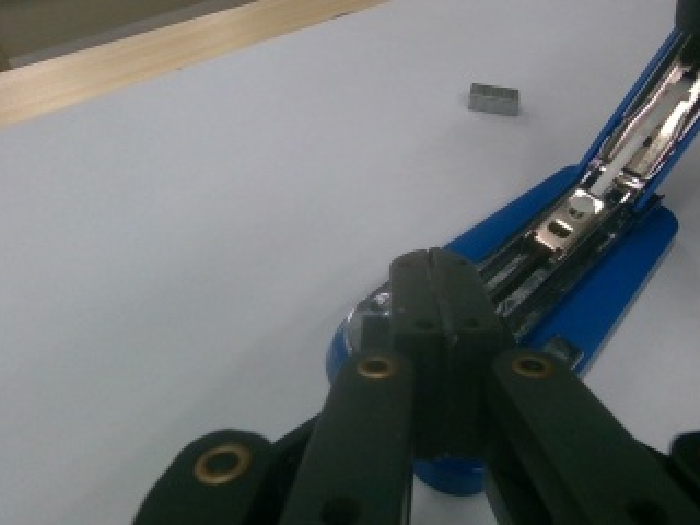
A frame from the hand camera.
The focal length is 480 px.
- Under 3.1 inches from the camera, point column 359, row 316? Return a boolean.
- False
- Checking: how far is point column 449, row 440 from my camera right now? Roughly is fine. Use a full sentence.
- The distance between the camera and point column 449, row 440 comes out to 3 inches.
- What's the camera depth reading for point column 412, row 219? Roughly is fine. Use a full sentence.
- Looking through the camera, point column 412, row 219 is about 7 inches away.
